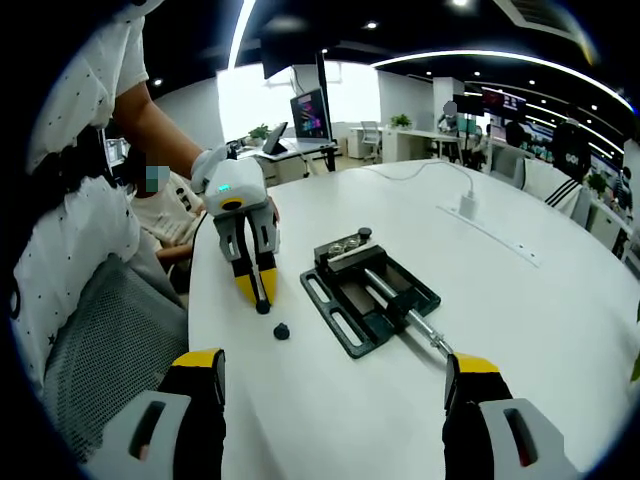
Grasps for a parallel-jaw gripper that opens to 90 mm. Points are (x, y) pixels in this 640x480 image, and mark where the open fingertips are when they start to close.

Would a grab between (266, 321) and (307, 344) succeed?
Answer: Yes

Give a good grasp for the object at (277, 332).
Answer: [[267, 341], [298, 328]]

